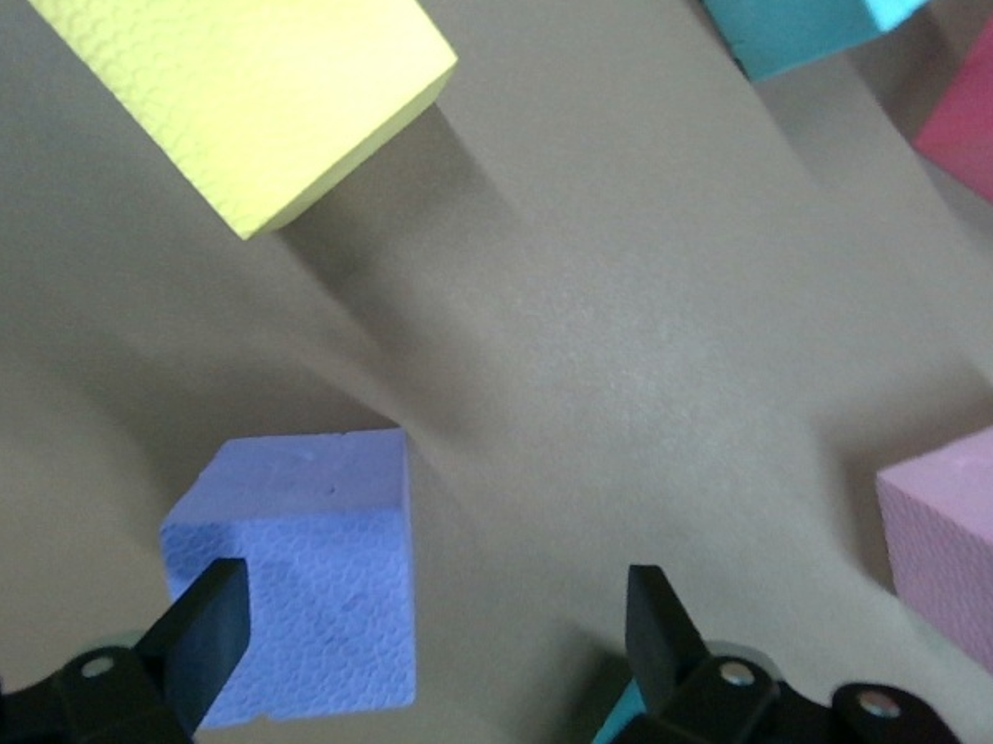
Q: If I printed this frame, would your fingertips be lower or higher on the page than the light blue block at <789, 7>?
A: lower
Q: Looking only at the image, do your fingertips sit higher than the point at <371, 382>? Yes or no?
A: no
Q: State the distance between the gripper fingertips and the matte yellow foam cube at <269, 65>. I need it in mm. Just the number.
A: 130
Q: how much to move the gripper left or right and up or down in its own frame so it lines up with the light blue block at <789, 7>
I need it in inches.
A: right 3.6, up 6.0
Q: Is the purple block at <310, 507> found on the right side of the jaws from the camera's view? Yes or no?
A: no
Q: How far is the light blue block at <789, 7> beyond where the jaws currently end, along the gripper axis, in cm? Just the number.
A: 1.8
